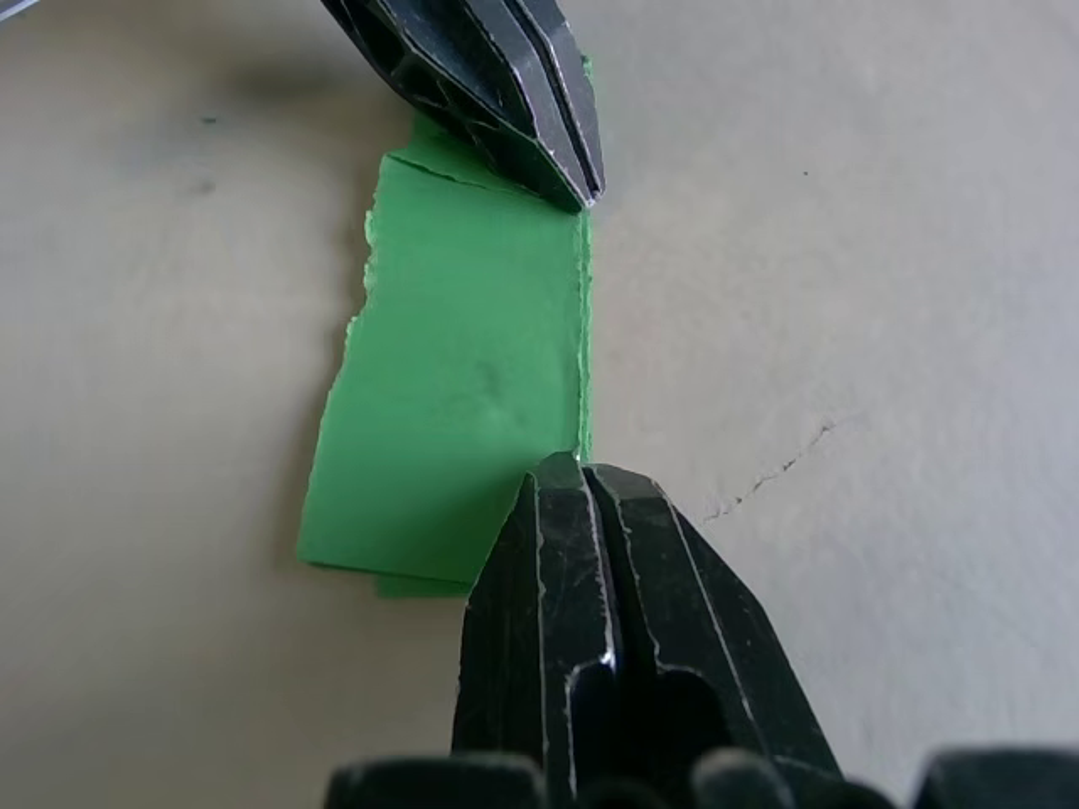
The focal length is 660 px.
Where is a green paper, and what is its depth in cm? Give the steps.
Location: (462, 380)
Opposite edges: (346, 344), (588, 398)
Size in pixels = √((588 − 346)² + (398 − 344)²) = 248 px
Physical size ≈ 4.1 cm
Depth = focal length × physical size / size in pixels = 660 × 4.1 / 248 = 10.9 cm
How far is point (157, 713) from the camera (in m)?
0.09
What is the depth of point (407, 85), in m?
0.12
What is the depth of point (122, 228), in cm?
11.0
